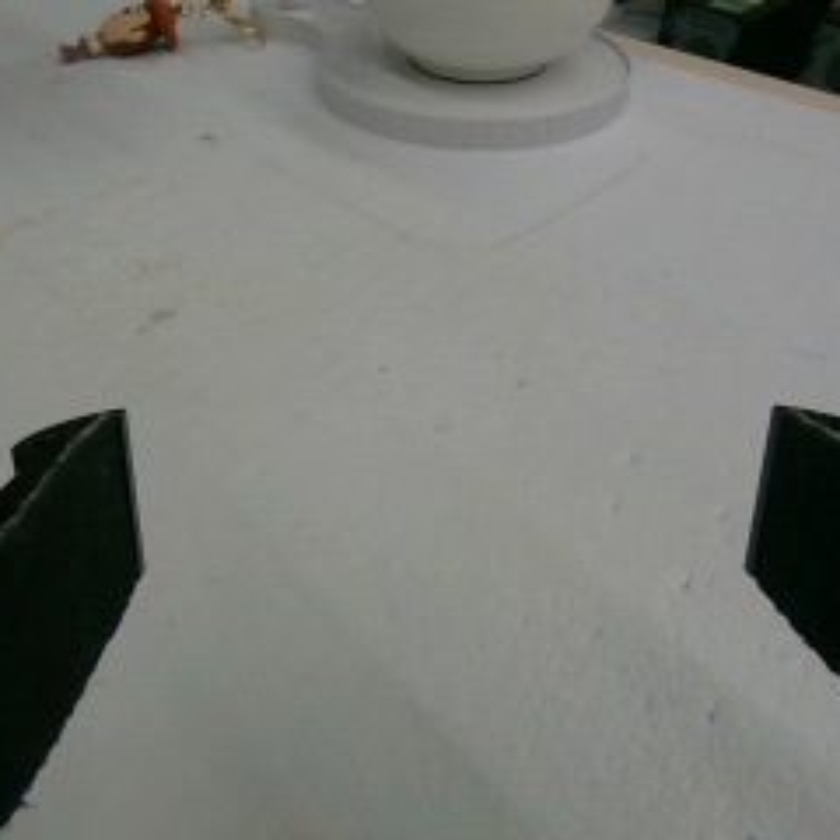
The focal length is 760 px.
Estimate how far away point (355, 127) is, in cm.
37.8
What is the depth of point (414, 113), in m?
0.358
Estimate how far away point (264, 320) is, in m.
0.265
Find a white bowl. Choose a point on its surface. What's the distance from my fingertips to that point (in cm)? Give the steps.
Where the fingertips would meet: pixel (422, 463), depth ≈ 11.2 cm
White bowl: pixel (470, 40), depth ≈ 35.2 cm
Ahead = object depth - fingertip depth = 35.2 - 11.2 = 24.0 cm
Right of the fingertips ≈ 4.1 cm
Down from the fingertips ≈ -18.3 cm
Total distance = √(ahead² + right² + down²) = √(24.0² + 4.1² + (-18.3)²) = 30.5 cm
